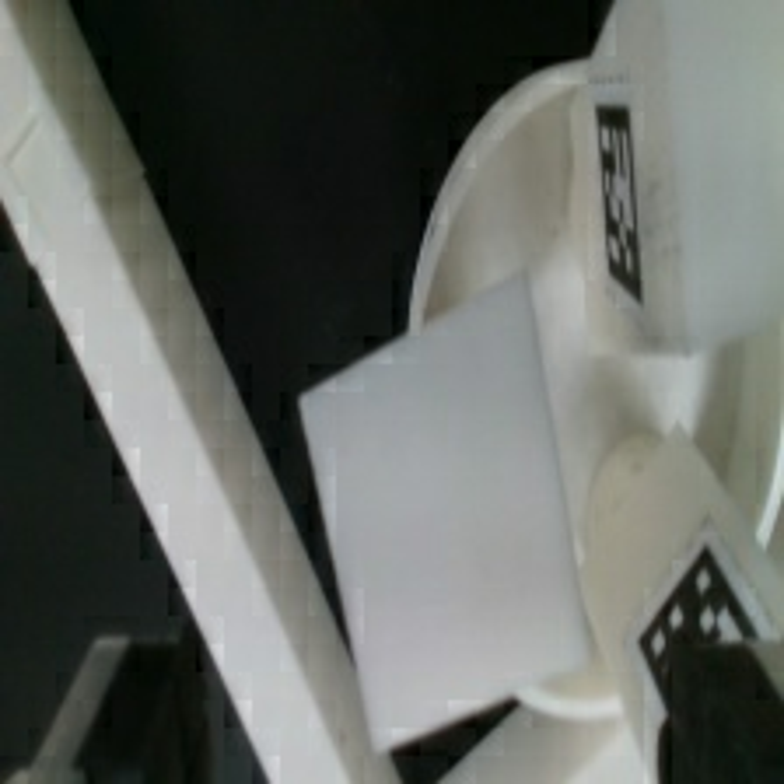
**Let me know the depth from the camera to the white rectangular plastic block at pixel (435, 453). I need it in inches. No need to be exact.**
about 3in

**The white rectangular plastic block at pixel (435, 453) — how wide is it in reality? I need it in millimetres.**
about 35mm

